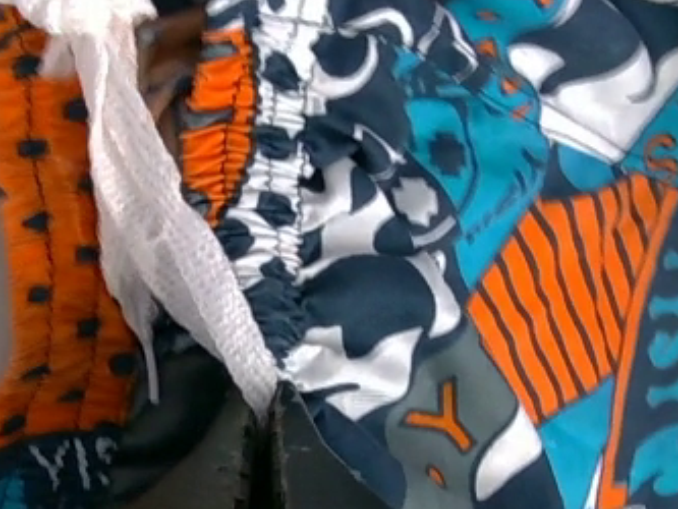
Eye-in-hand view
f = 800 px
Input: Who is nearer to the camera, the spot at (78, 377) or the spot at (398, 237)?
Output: spot at (78, 377)
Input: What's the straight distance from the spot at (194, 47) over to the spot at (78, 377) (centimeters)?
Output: 6.6
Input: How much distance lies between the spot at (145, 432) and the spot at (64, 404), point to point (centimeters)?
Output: 1.7
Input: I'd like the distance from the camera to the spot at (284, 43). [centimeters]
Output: 15.5
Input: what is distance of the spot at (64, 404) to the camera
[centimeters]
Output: 14.2
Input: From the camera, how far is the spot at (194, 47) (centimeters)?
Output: 15.2
